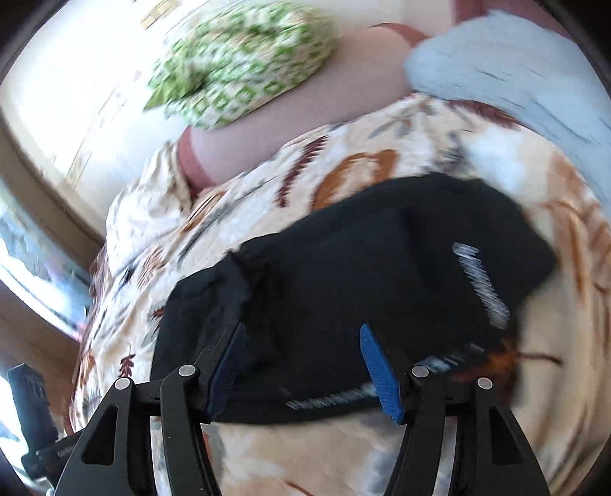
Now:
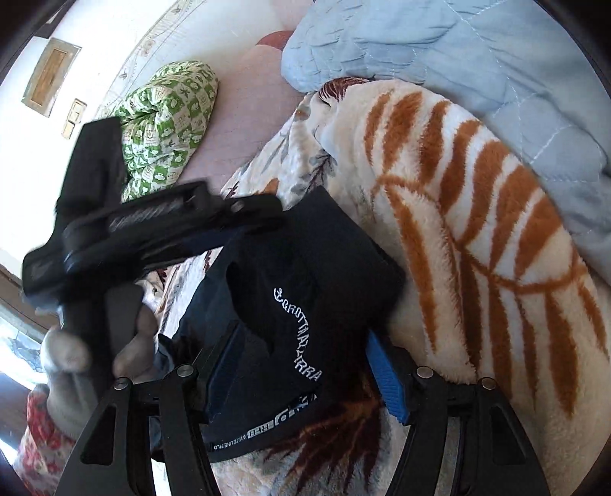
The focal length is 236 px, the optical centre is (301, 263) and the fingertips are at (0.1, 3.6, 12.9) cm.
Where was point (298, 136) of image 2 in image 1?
[426, 127]
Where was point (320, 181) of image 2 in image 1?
[453, 174]
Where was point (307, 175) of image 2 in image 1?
[439, 163]
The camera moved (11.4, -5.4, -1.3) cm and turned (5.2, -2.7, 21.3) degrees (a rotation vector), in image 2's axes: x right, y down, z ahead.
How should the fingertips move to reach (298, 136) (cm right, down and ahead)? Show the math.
Match in image 1: (426, 127)
Lens distortion: too large to triangulate
Depth by eye ≈ 28.7 cm
Right of the camera ≈ -0.5 cm
Down from the camera ≈ -17.2 cm
Offset = (right, down, depth) - fingertips = (-0.5, -17.2, 28.7) - (0.1, 3.6, 12.9) = (-0.6, -20.8, 15.8) cm
Between the fingers? no
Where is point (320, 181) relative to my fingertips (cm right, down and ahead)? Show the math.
Match in image 1: (453, 174)
Lens distortion: too large to triangulate
Depth by eye ≈ 22.1 cm
Right of the camera ≈ 1.9 cm
Down from the camera ≈ -8.1 cm
Offset = (right, down, depth) - fingertips = (1.9, -8.1, 22.1) - (0.1, 3.6, 12.9) = (1.8, -11.7, 9.2) cm
Between the fingers? no
